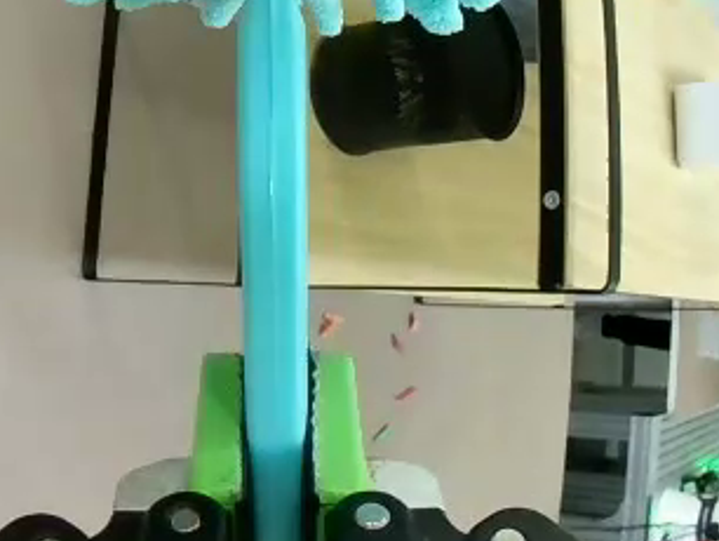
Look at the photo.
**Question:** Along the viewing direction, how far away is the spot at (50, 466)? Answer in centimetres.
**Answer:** 53.7cm

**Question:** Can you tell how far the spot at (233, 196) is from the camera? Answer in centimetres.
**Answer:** 66.4cm

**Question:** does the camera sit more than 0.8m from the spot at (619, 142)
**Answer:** no

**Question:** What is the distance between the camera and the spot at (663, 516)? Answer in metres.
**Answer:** 1.952m

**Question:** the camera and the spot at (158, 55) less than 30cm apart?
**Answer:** no

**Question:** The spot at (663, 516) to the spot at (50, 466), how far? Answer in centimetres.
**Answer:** 177.0cm

